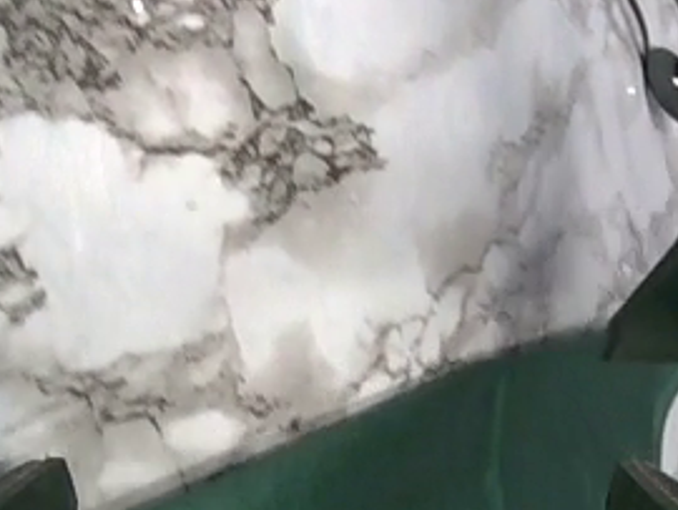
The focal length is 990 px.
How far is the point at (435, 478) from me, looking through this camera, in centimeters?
About 28 cm from the camera.
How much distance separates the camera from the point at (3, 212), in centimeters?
That's 15 cm.
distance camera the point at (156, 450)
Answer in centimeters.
18 cm.
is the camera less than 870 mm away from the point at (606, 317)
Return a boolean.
True
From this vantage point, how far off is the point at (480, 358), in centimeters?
It's roughly 31 cm from the lens.
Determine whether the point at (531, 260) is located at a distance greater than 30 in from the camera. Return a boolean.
False
